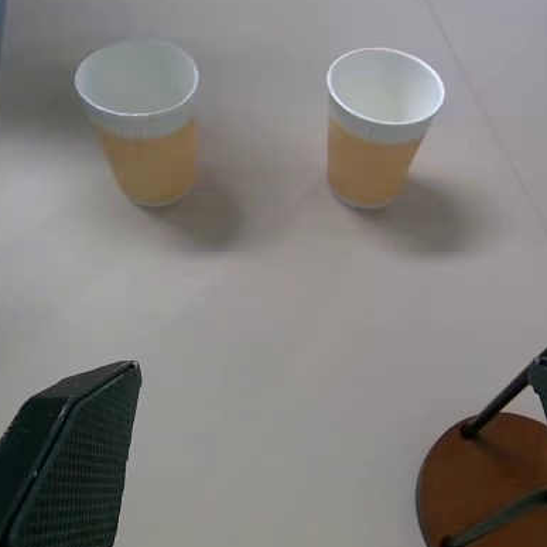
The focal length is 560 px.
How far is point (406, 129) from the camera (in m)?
0.326
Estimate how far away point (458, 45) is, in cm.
49.3
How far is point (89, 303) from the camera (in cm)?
34.8
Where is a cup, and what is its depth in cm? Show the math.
Location: (134, 85)
Opposite edges: (100, 142), (194, 100)
Apparent span = √((194 − 100)² + (142 − 100)²) = 103 px
Actual span ≈ 6.2 cm
Distance from the camera = focal length × actual span ÷ apparent span = 560 × 6.2 ÷ 103 = 33.7 cm
